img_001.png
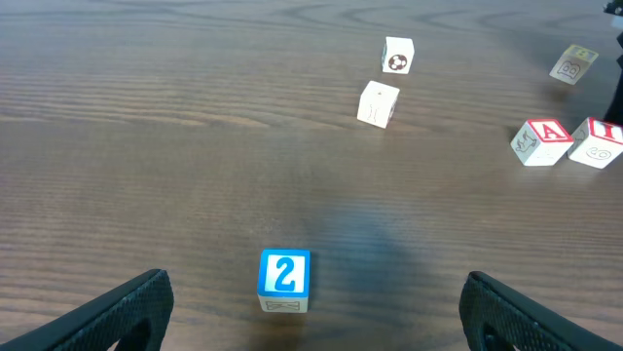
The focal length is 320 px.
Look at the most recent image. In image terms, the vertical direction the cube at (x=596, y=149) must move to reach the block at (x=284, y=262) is down.
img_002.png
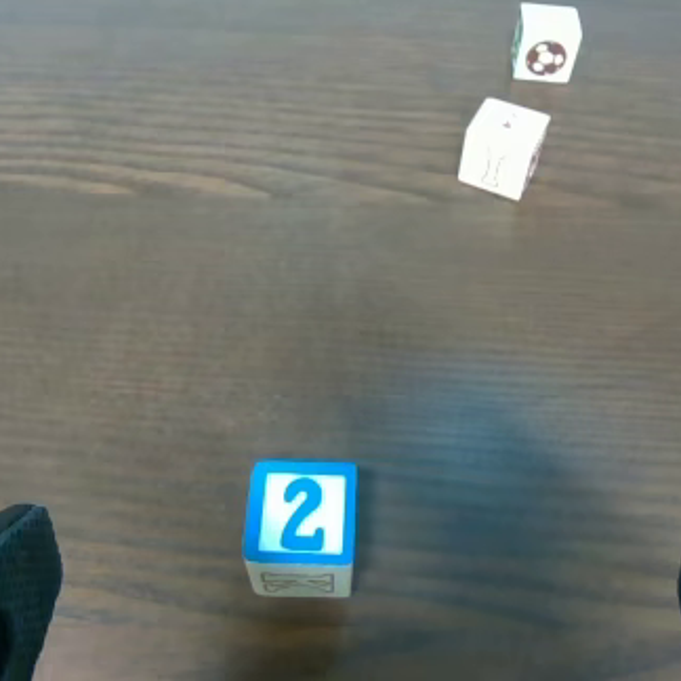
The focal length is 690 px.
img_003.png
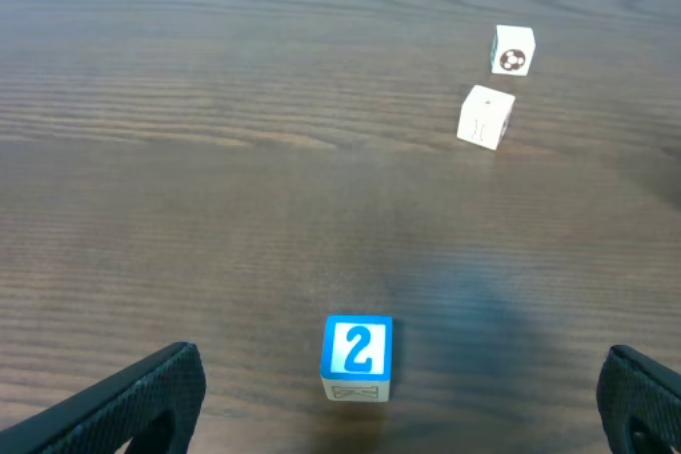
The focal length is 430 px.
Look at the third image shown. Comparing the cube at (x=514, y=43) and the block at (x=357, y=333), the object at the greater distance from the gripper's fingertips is the cube.
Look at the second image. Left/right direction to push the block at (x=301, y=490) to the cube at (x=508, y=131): right.
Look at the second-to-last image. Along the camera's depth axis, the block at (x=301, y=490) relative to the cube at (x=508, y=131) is closer.
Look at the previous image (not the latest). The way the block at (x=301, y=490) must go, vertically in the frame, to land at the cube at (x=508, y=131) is up.
